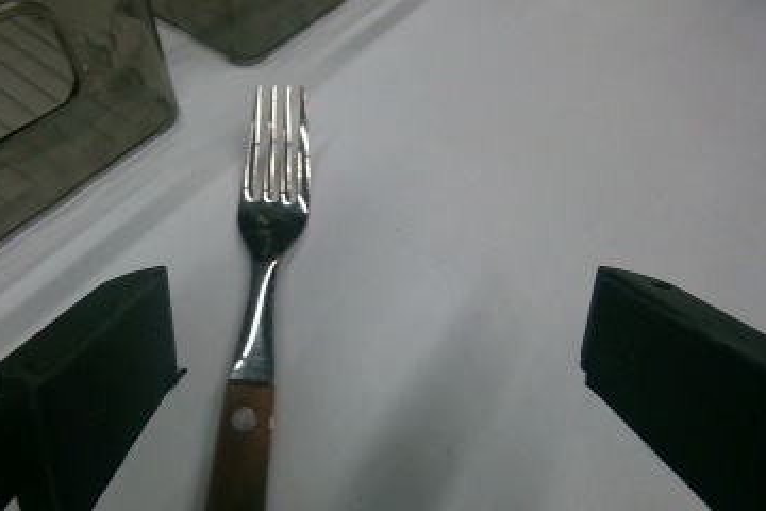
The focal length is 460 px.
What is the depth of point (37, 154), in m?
0.142
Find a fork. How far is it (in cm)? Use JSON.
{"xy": [275, 196], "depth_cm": 16.8}
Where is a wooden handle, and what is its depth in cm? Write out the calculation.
Pixel: (237, 490)
Endpoints: (217, 444), (268, 449)
Size in the image = √((268 − 217)² + (449 − 444)²) = 51 px
True size ≈ 1.3 cm
Depth = focal length × true size / size in the image = 460 × 1.3 / 51 = 11.7 cm
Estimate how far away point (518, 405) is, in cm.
13.4
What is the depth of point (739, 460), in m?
0.064
